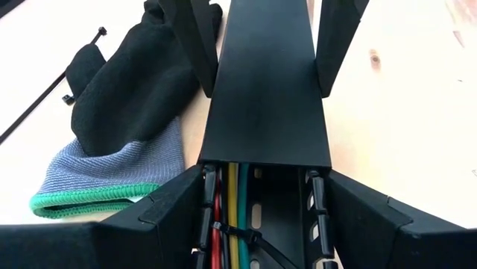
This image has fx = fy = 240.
Scanning the photo from its right edge to its left, does the centre come after or before the glove @ (120, 127)?
before
For someone facing the lens head-on, which arm, right or left, would have to reach across their body to touch the glove @ (120, 127)?
left
